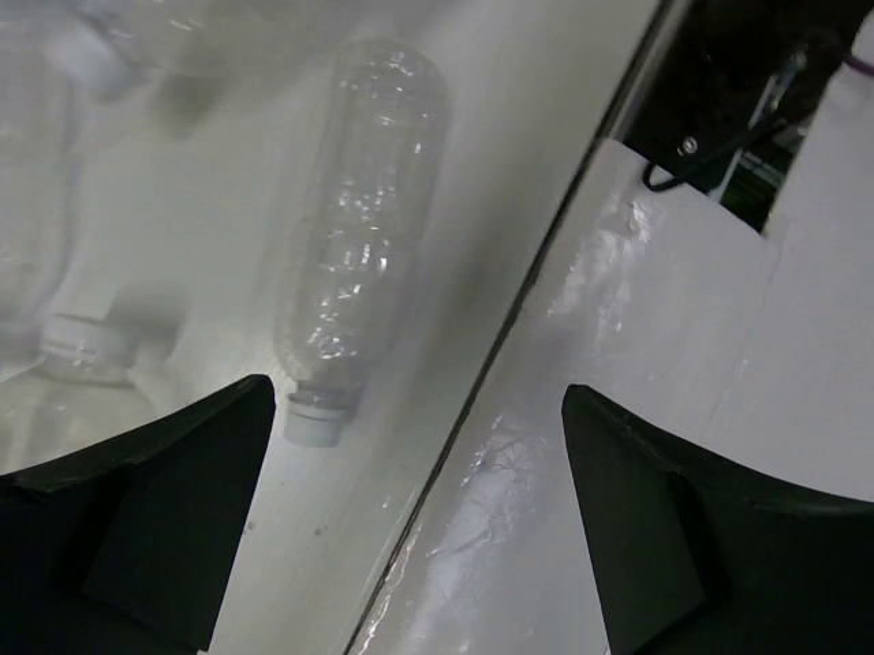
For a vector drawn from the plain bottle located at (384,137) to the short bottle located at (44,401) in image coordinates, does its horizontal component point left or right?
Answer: left
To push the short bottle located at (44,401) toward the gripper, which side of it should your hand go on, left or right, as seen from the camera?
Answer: left
